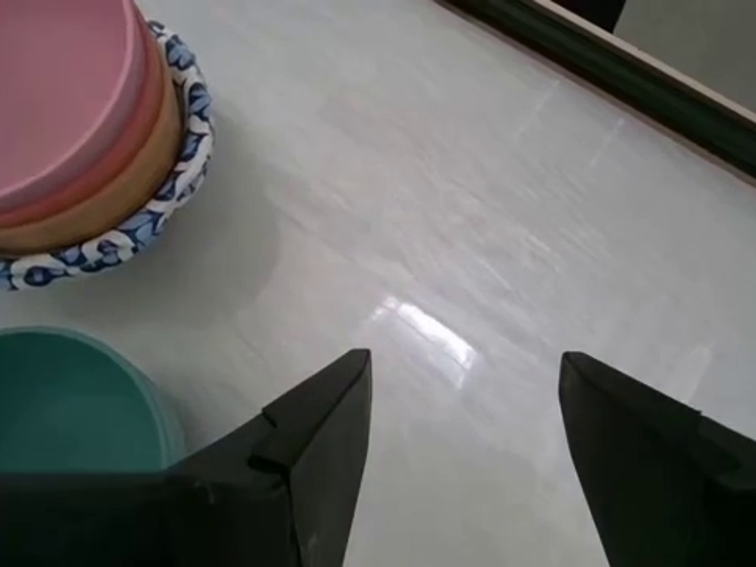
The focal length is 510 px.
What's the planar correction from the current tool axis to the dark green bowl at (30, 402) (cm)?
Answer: left by 22.2 cm and down by 10.1 cm
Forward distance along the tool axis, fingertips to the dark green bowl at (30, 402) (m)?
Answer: 0.141 m
